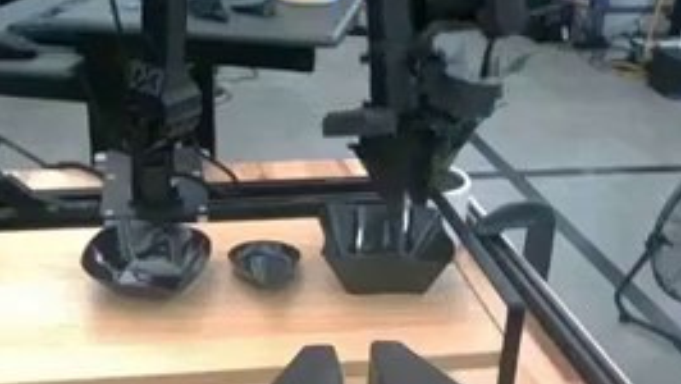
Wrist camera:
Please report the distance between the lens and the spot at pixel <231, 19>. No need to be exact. approx. 131 cm
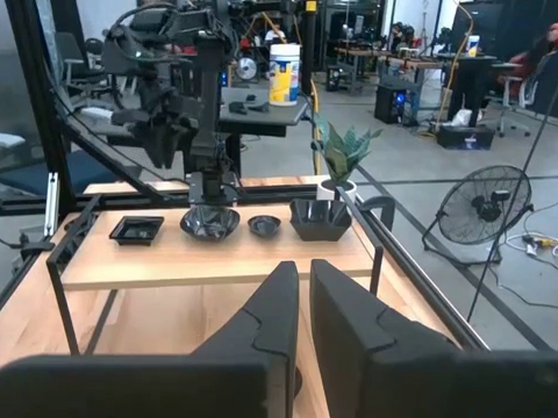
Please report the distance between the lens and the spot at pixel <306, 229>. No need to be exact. approx. 54 cm
